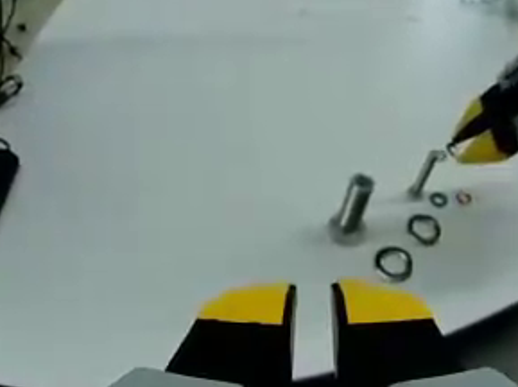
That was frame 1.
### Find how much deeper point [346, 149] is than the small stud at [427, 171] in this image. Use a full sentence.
The distance from the camera to point [346, 149] minus the distance to the small stud at [427, 171] comes out to 5.7 cm.

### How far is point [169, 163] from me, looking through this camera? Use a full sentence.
The distance between the camera and point [169, 163] comes out to 38.5 cm.

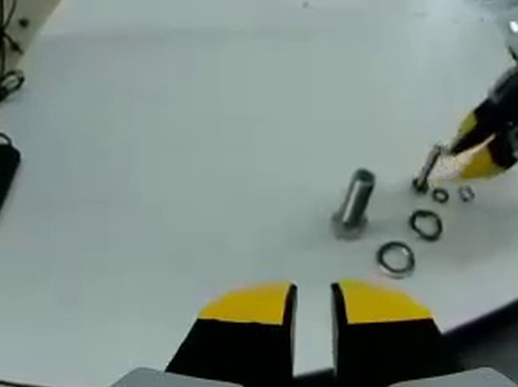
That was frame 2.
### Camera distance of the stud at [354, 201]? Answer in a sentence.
From the lens, the stud at [354, 201] is about 30.6 cm away.

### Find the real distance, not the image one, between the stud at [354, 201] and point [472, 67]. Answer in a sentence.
As the crow flies, the stud at [354, 201] to point [472, 67] is 41.7 cm.

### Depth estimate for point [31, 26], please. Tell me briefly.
The range from the camera to point [31, 26] is 215.1 cm.

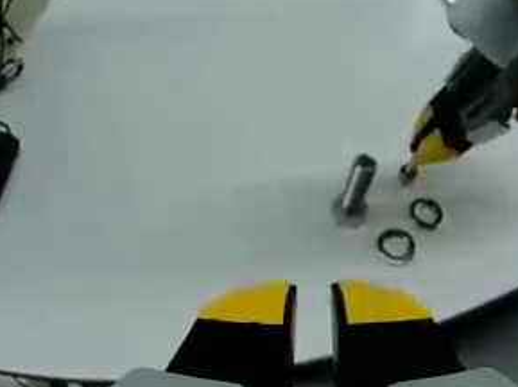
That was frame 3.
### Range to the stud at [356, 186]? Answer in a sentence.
Relative to the camera, the stud at [356, 186] sits at a depth of 30.1 cm.

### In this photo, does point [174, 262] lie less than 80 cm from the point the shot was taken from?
yes

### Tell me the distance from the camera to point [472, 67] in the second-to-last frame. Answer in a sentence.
The camera sees point [472, 67] in the second-to-last frame at a depth of 53.6 cm.

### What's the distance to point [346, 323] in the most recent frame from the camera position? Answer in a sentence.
The camera is separated from point [346, 323] in the most recent frame by 9.2 cm.

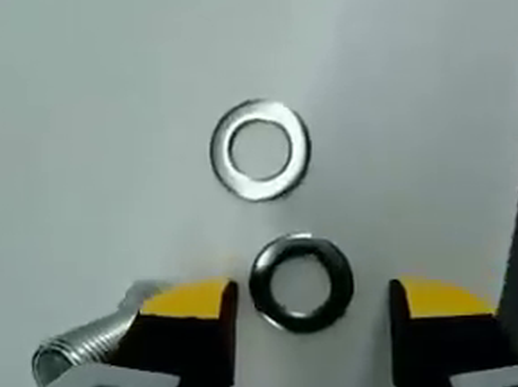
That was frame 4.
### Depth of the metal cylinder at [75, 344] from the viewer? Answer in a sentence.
Looking through the camera, the metal cylinder at [75, 344] is about 7.9 cm away.

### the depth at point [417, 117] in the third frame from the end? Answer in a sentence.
Measured from the camera, point [417, 117] in the third frame from the end is 44.2 cm away.

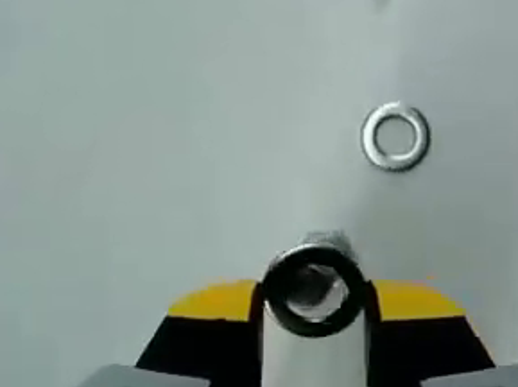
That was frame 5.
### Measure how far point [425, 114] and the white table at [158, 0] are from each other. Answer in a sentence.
The white table at [158, 0] lies at a distance from point [425, 114] of about 19.9 cm.

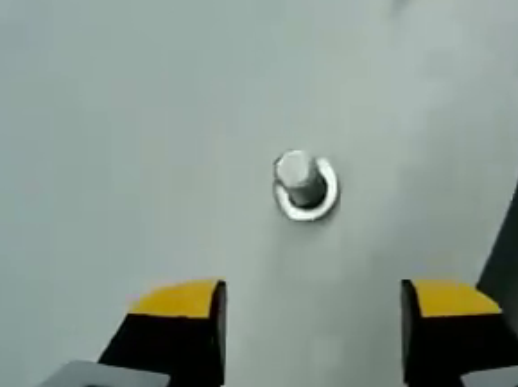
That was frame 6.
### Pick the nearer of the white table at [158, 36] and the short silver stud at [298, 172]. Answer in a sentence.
Comparing how far the white table at [158, 36] and the short silver stud at [298, 172] are from the camera, the nearer is the short silver stud.

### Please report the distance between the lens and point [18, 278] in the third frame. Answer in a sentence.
In camera coordinates, point [18, 278] in the third frame has a depth of 28.1 cm.

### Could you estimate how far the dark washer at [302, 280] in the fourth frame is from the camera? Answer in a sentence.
From the lens, the dark washer at [302, 280] in the fourth frame is about 13.8 cm away.

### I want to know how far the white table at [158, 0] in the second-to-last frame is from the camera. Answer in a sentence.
The distance from the camera to the white table at [158, 0] in the second-to-last frame is 24.3 cm.

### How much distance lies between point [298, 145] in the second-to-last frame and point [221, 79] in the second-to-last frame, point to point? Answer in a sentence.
A string stretched from point [298, 145] in the second-to-last frame to point [221, 79] in the second-to-last frame would measure 6.4 cm.

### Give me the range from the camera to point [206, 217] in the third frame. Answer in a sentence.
Seen from the camera, point [206, 217] in the third frame lies at a depth of 33.2 cm.

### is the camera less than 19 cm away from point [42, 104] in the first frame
no

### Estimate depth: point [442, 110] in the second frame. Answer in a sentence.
The distance from the camera to point [442, 110] in the second frame is 45.5 cm.

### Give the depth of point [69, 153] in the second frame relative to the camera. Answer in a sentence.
Point [69, 153] in the second frame is at a depth of 38.0 cm.

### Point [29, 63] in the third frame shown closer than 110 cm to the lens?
yes

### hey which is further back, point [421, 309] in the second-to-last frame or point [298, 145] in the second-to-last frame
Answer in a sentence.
Of the pair point [421, 309] in the second-to-last frame and point [298, 145] in the second-to-last frame, the one farther out is point [298, 145] in the second-to-last frame.

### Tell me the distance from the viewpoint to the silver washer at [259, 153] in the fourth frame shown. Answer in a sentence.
As far as I can tell, the silver washer at [259, 153] in the fourth frame shown is 14.3 cm from the camera.

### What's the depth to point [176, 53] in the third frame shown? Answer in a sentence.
The depth of point [176, 53] in the third frame shown is 48.1 cm.

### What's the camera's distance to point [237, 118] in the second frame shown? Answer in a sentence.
Point [237, 118] in the second frame shown appears at a camera distance of 42.6 cm.

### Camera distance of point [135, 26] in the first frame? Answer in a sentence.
The distance between the camera and point [135, 26] in the first frame comes out to 57.8 cm.

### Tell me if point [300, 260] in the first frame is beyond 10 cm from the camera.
yes

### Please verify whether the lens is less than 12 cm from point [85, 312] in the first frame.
no

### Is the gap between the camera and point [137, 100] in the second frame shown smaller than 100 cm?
yes

